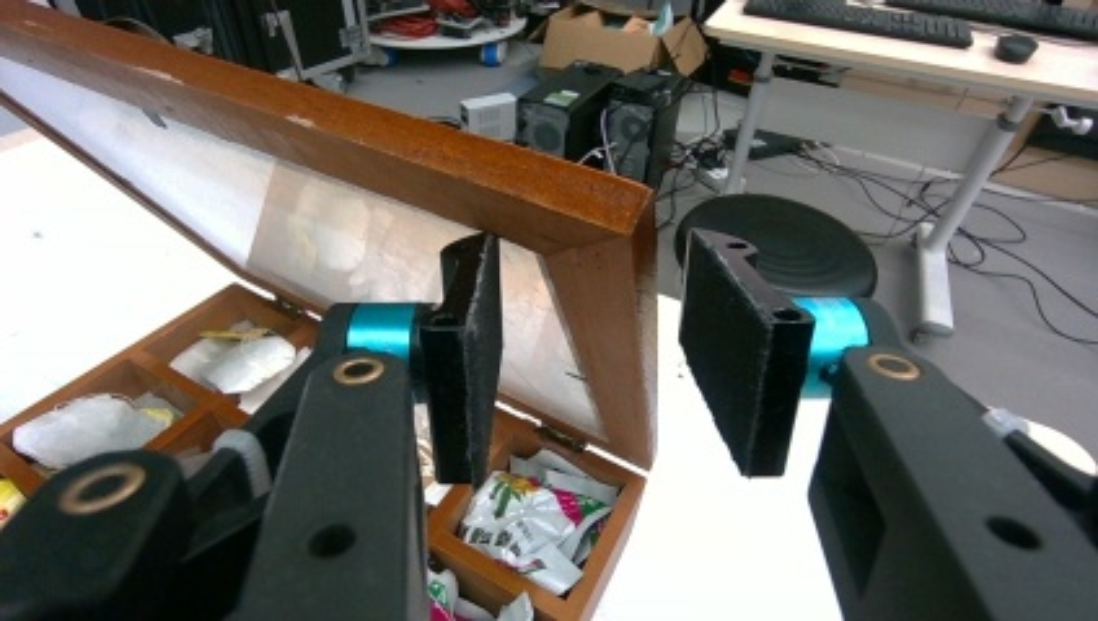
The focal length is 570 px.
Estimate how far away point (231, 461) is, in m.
0.068
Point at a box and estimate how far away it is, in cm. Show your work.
Position in the image: (604, 37)
Edges: (546, 35), (706, 44)
Size in the image = sqrt((706 - 546)**2 + (44 - 35)**2) = 160 px
Actual size ~ 69.5 cm
Depth = focal length * actual size / size in the image = 570 * 69.5 / 160 = 247.6 cm
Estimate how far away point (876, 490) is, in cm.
6.3
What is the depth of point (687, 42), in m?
2.325
